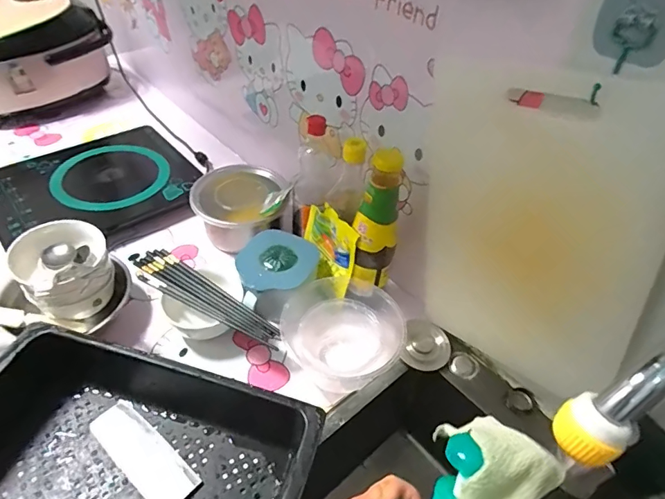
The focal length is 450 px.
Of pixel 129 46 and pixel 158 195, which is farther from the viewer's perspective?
pixel 129 46

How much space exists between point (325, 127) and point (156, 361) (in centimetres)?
39.6

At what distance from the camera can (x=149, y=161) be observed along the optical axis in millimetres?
839

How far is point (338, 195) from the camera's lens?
708mm

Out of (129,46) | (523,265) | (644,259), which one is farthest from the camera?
(129,46)

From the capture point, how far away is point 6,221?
745 millimetres

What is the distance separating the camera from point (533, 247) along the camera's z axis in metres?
0.547

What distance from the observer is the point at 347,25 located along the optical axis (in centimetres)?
60.5

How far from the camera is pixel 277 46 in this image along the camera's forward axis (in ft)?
2.454

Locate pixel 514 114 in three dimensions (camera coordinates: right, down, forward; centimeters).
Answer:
(19.3, -14.3, 48.1)

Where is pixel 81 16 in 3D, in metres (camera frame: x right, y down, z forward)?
(-0.555, -0.515, 1.004)

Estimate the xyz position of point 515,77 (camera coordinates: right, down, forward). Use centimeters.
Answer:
(18.3, -17.2, 45.5)

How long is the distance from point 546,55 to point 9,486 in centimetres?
71.4

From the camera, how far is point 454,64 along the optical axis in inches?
19.84

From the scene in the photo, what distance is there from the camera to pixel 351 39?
611 mm

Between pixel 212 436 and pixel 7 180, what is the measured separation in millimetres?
617

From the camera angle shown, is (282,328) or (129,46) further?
(129,46)

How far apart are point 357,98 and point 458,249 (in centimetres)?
25.7

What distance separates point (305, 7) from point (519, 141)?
0.364 meters

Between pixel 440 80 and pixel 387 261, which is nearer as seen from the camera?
pixel 440 80

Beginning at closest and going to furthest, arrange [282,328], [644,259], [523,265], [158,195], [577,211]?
[644,259] < [577,211] < [523,265] < [282,328] < [158,195]

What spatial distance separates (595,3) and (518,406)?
1.595 feet

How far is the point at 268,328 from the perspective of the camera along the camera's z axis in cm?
60.4
